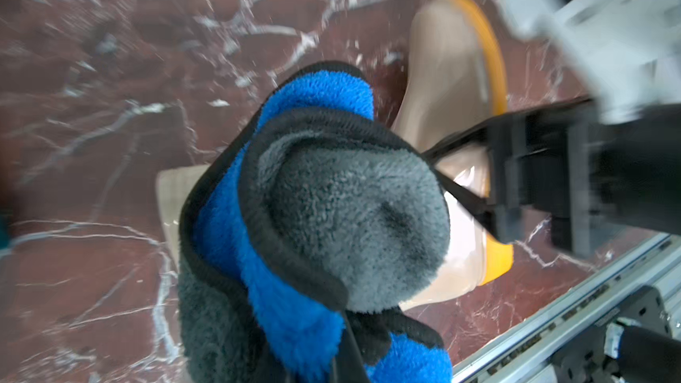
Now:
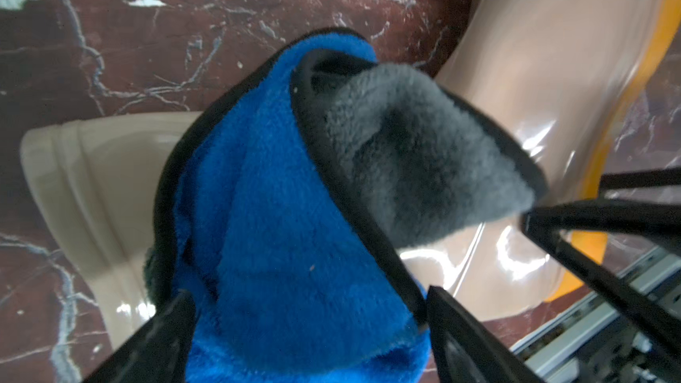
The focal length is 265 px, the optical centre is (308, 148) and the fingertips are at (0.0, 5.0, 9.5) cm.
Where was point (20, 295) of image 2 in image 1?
[141, 269]
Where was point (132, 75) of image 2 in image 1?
[210, 141]
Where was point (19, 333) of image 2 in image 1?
[138, 294]
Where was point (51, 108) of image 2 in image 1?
[169, 160]
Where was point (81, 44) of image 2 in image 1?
[186, 126]
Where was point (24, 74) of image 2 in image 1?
[158, 143]
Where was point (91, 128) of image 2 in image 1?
[190, 172]
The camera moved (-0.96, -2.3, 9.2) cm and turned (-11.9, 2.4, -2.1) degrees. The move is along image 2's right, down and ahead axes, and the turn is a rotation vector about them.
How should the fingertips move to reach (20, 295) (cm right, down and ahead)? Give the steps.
In image 1: (141, 269)
Lens distortion: small
Corrected for the turn = (141, 269) rotated by (11.9, -2.4, 2.1) degrees = (134, 204)
Disparity in x = 134 − 20 = 114 px
Pixels from centre = 134 − 308 = -174 px
Depth = (focal length × move right − pixels from centre × move ahead) / disparity = (265 × (-0.96) − (-174) × 9.2) / 114 = (-254.4 − (-1600.8)) / 114 = 1346.4 / 114 = 11.8 cm
Right of the camera ≈ -12.9 cm
Down from the camera ≈ 6.1 cm
From the fingertips = (right, down, depth) − fingertips = (-12.9, 6.1, 11.8) − (0.0, 5.0, 9.5) = (-12.9, 1.1, 2.3) cm
Would the fingertips close on that exact spot? no
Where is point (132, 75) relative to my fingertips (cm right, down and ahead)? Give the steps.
In image 1: (210, 141)
Lens distortion: small
Corrected for the turn = (210, 141) rotated by (11.9, -2.4, 2.1) degrees = (195, 80)
Disparity in x = 195 − 132 = 63 px
Pixels from centre = 195 − 308 = -113 px
Depth = (focal length × move right − pixels from centre × move ahead) / disparity = (265 × (-0.96) − (-113) × 9.2) / 63 = (-254.4 − (-1039.6)) / 63 = 785.2 / 63 = 12.5 cm
Right of the camera ≈ -8.3 cm
Down from the camera ≈ -3.2 cm
From the fingertips = (right, down, depth) − fingertips = (-8.3, -3.2, 12.5) − (0.0, 5.0, 9.5) = (-8.3, -8.2, 3.0) cm
Would the fingertips close on that exact spot? no
